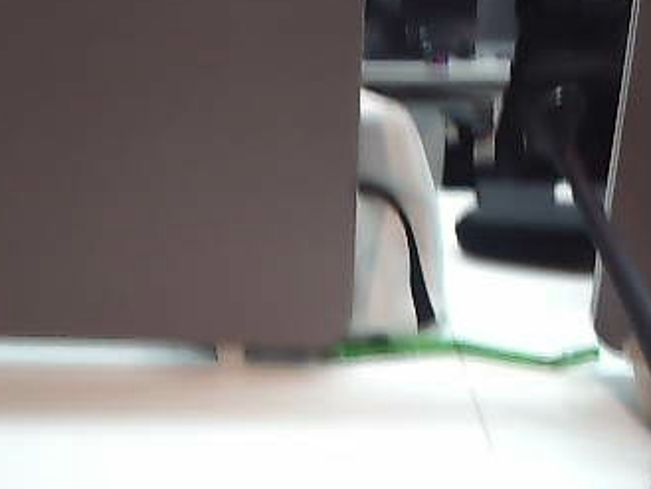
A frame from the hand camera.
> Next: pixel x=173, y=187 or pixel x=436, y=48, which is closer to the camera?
pixel x=173, y=187
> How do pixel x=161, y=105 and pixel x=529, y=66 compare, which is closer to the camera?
pixel x=161, y=105
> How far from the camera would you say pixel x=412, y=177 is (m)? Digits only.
0.798
